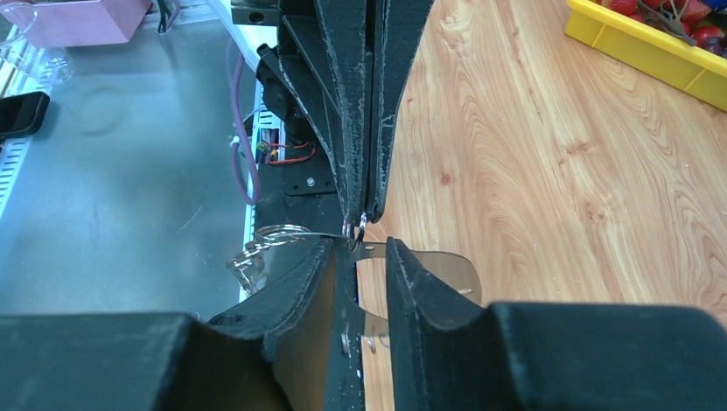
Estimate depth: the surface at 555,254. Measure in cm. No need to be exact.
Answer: 41 centimetres.
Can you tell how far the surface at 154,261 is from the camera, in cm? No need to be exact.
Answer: 44 centimetres.
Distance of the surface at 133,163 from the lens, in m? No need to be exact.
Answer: 0.51 metres.
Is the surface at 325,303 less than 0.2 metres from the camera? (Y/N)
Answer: Y.
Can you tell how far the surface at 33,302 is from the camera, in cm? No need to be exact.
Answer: 43 centimetres.
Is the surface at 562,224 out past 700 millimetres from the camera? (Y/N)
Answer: N.
